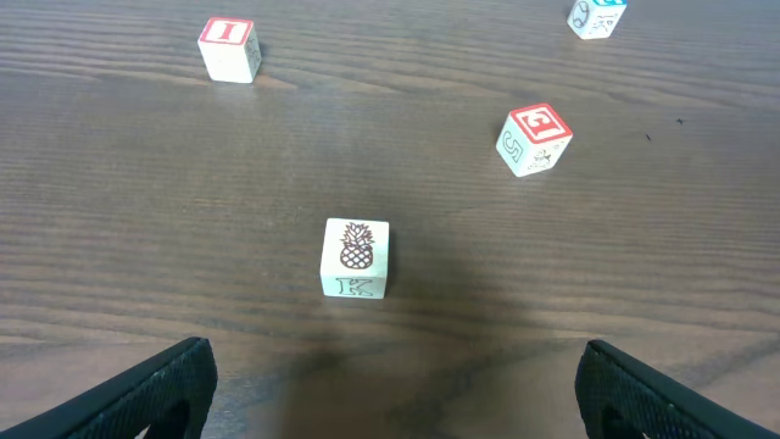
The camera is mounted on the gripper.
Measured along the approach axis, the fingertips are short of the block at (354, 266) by 0.082 m.
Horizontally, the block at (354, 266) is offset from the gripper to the left.
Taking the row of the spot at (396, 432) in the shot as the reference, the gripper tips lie above it.
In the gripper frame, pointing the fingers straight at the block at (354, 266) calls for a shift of 0.017 m to the left and 0.026 m down.
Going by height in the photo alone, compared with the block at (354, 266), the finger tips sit lower.
